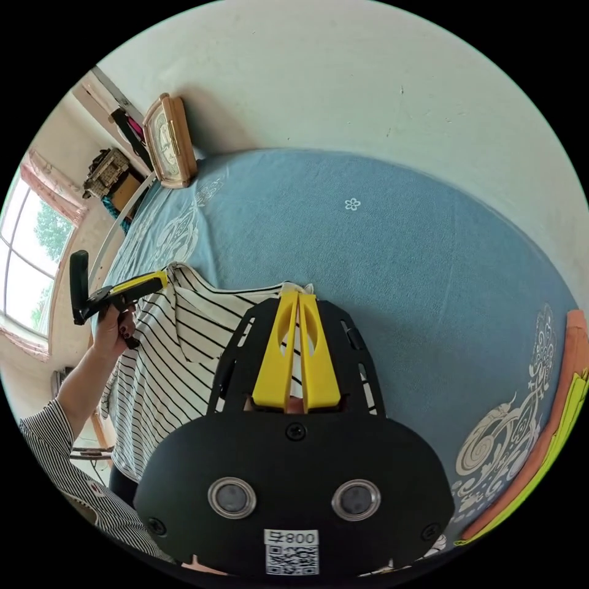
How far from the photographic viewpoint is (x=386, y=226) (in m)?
0.191

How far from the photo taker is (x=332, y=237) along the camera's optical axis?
0.210 metres

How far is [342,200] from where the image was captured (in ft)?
0.725

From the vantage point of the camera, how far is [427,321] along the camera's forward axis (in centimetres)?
15.1

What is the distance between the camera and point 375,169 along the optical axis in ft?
0.723

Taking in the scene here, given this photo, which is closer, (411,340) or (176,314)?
(411,340)

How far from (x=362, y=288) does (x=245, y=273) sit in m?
0.158

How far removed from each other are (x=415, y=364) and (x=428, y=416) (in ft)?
0.204

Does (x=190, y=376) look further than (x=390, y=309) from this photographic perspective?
Yes

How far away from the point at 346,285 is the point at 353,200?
0.432 feet

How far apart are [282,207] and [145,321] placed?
35.6 centimetres

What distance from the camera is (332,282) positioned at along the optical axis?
19.5 centimetres

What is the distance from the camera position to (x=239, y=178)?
1.067ft

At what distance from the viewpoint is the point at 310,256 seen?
213 millimetres

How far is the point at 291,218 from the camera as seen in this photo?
0.789ft

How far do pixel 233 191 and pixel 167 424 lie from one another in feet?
1.559

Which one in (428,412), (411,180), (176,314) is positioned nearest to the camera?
(428,412)

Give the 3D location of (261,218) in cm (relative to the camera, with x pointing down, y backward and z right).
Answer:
(-13.3, -26.0, -5.8)

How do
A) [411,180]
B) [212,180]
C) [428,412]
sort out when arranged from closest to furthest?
[428,412] → [411,180] → [212,180]

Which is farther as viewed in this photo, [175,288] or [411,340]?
[175,288]

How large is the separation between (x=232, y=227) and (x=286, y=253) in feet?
0.425

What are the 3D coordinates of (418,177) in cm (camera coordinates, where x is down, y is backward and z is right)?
(-19.7, -19.3, 19.7)

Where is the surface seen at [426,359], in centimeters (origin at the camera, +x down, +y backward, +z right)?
(6.1, -14.2, 13.3)
